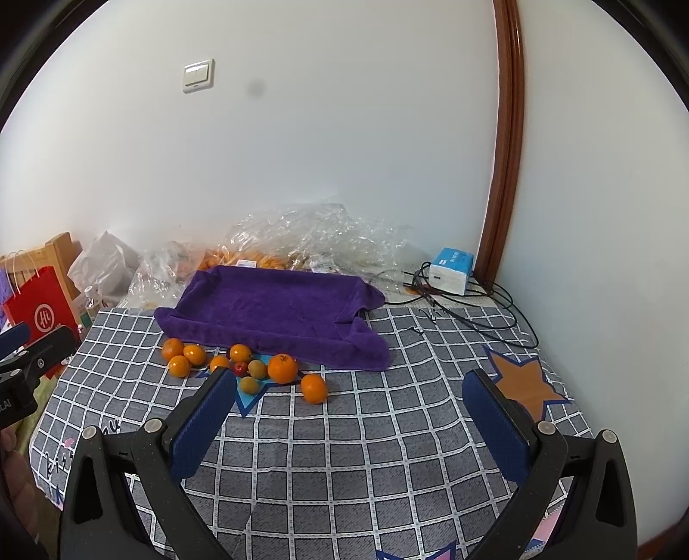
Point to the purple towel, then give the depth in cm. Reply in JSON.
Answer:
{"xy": [276, 308], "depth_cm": 49.0}

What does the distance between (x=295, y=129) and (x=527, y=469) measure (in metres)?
0.677

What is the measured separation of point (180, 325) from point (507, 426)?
1.494ft

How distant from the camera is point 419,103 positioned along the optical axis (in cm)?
51.1

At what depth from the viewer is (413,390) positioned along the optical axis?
342mm

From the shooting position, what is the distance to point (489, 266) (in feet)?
2.257

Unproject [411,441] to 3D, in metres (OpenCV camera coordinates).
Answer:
(0.072, 0.174, 0.273)

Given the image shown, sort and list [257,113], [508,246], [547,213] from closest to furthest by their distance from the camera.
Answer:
[547,213]
[257,113]
[508,246]

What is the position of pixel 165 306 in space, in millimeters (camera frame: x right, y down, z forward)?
(-390, 26, 463)

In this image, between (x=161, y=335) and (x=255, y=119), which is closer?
(x=161, y=335)

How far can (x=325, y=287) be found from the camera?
0.545m

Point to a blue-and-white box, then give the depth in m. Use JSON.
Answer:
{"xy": [450, 269], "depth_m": 0.559}

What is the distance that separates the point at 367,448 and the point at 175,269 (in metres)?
0.533

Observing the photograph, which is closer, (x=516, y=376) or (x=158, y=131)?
(x=516, y=376)

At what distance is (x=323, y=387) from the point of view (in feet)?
1.048

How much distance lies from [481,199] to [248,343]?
2.205 feet

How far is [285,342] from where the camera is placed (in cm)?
37.6

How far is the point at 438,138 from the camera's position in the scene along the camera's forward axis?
558mm

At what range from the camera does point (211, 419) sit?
8.1 cm

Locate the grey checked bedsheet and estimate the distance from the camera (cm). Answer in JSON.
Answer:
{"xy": [345, 452], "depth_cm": 26.1}
